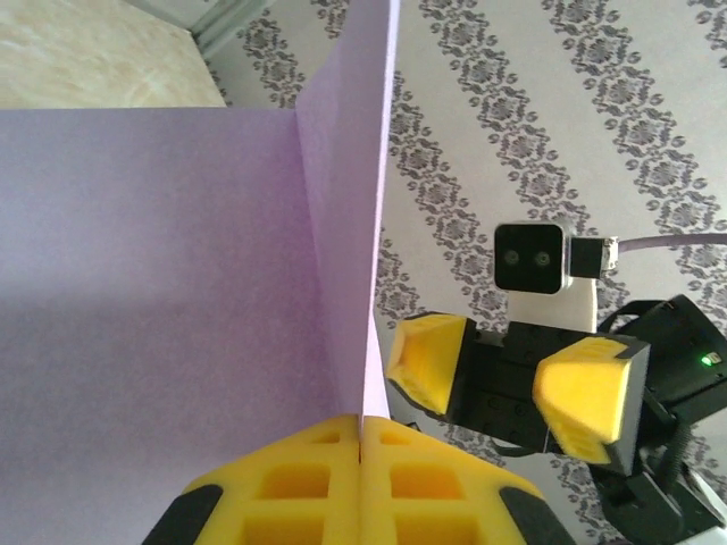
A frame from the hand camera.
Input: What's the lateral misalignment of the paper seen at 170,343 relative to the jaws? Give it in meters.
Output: Measured left/right from the fingertips, the paper seen at 170,343 sits 0.049 meters to the left.
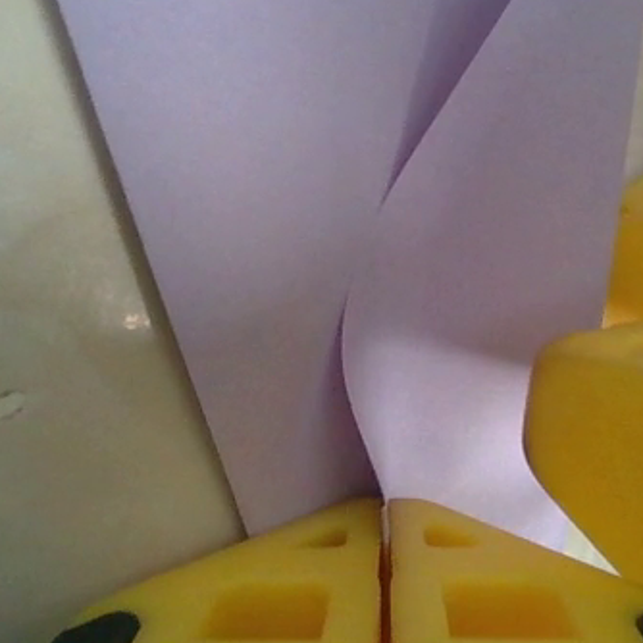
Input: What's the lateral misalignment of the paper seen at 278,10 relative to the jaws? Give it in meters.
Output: Measured left/right from the fingertips, the paper seen at 278,10 sits 0.010 meters to the left.
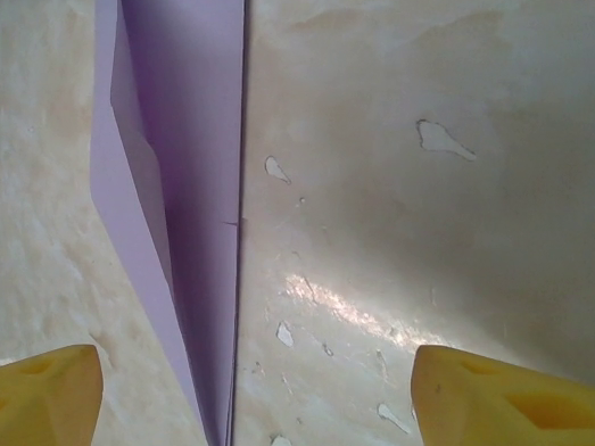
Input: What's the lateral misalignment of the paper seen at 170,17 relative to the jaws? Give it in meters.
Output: Measured left/right from the fingertips, the paper seen at 170,17 sits 0.033 meters to the left.
